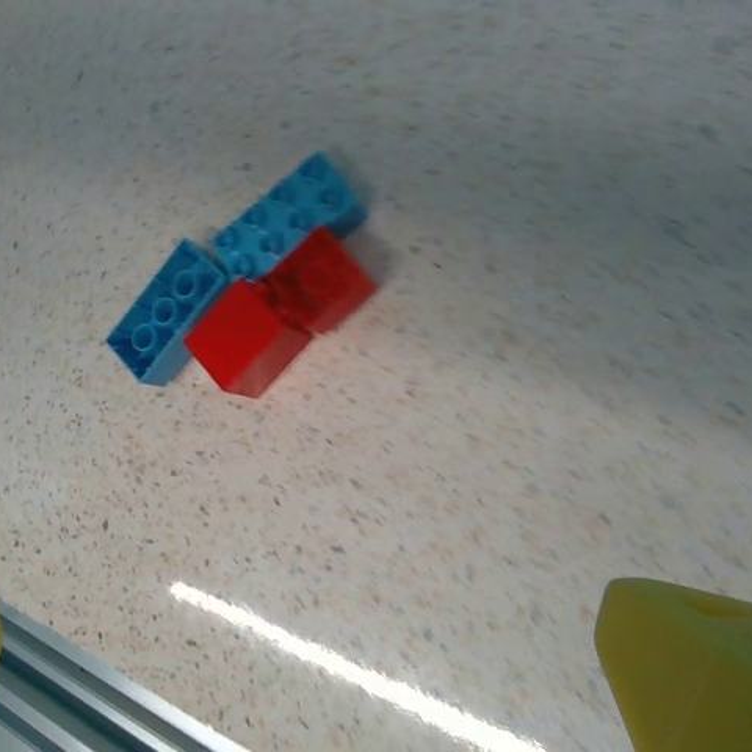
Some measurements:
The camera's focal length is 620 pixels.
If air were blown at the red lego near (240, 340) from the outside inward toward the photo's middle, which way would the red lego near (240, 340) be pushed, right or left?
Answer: Right
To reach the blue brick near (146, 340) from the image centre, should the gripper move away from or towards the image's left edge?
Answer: Towards
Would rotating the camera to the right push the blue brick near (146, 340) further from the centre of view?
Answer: Yes
